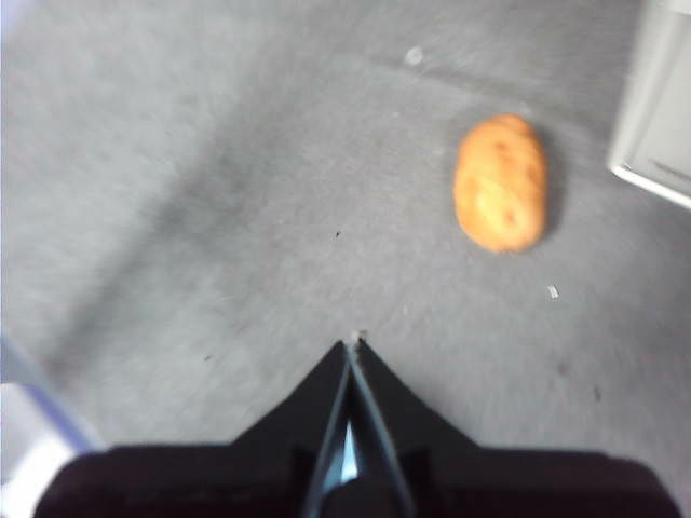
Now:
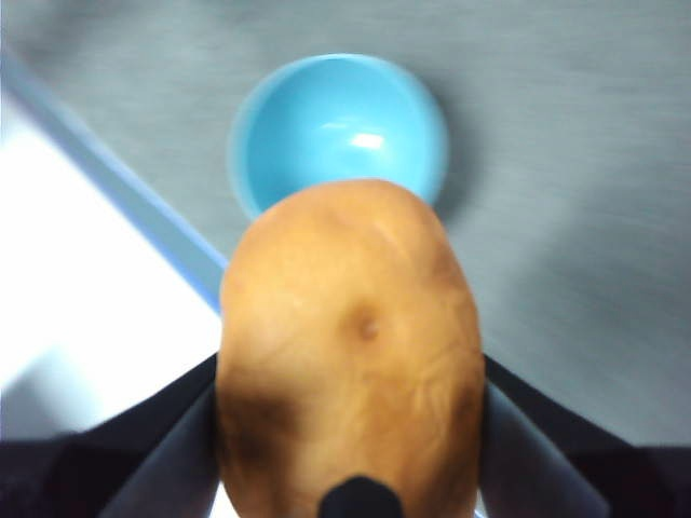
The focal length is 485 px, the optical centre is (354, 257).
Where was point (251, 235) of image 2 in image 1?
moved
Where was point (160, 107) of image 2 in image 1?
[161, 419]
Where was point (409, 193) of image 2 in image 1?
moved
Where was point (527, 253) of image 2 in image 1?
out of view
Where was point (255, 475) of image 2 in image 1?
moved
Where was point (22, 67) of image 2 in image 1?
[40, 382]
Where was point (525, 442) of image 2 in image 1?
on the gripper
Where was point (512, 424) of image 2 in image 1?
on the gripper
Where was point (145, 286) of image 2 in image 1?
out of view
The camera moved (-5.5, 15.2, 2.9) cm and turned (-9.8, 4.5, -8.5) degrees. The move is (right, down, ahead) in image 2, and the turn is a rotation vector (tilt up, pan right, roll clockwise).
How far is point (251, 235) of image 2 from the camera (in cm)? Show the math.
Match in image 1: it moved, so can't triangulate
Depth by eye ≈ 10.0 cm
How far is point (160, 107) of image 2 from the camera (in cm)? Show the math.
Match in image 1: (161, 419)
Lens distortion: small
Without the rotation = (161, 419) rotated by (9.8, -4.5, 8.5) degrees = (107, 303)
Disparity in y = 303 - 107 = 196 px
Pixels from centre = 303 - 257 = 46 px
Depth = (focal length × move down - pixels from centre × move ahead) / disparity = (485 × 15.2 - 46 × 2.9) / 196 = (7372 - 133.4) / 196 = 7238.6 / 196 = 36.9 cm
